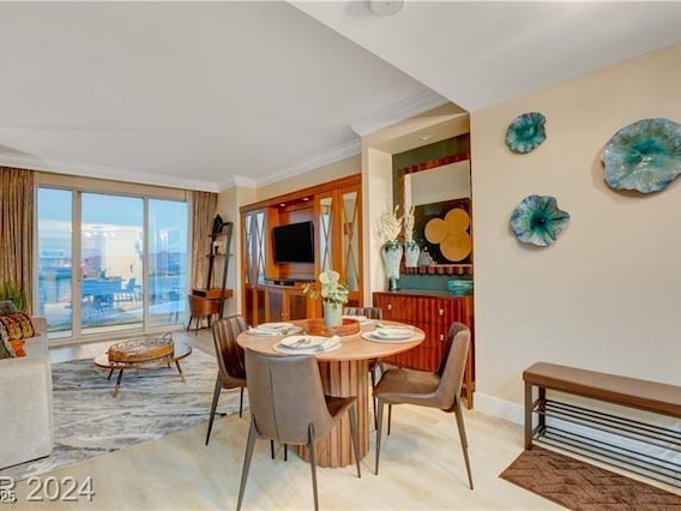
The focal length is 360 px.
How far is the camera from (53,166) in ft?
17.3

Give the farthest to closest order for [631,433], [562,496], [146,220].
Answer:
[146,220], [631,433], [562,496]

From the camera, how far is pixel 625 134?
2273 millimetres

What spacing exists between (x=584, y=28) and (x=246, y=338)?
104 inches

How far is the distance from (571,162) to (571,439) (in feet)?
6.18

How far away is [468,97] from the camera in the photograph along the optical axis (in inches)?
111

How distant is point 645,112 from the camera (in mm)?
2226

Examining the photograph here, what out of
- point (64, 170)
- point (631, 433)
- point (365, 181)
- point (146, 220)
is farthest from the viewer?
point (146, 220)

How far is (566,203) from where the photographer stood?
8.32 ft

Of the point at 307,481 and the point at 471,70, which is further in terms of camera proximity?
the point at 471,70

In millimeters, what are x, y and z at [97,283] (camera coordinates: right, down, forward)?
(-4114, 478, 5992)

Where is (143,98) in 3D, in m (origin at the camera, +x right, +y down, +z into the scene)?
(-1.80, -1.42, 3.24)

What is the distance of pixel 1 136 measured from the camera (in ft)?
13.5

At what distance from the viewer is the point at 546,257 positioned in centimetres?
265

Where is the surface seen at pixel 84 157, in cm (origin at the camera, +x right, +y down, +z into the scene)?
(-372, -141, 513)

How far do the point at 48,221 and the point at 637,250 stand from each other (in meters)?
7.21

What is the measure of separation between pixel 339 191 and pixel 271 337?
2.47m

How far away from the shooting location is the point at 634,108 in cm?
226

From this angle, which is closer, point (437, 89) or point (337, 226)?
point (437, 89)

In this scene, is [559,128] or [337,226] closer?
[559,128]

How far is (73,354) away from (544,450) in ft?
18.5

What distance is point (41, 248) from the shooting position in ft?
18.0

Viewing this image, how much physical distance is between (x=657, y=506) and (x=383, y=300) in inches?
88.9
